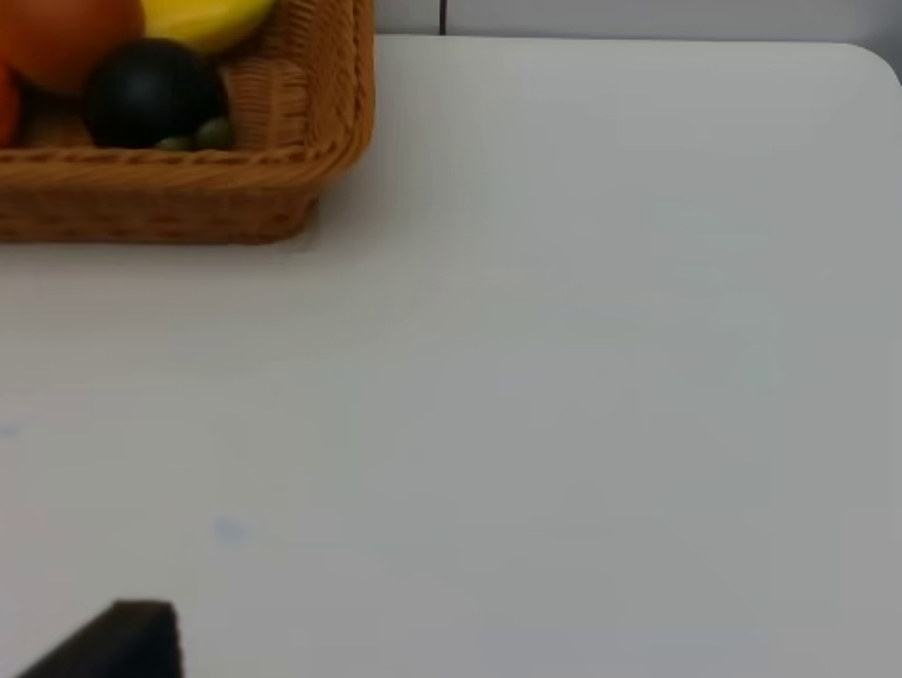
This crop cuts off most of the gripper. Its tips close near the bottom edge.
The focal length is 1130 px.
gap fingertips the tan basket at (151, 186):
38.9 centimetres
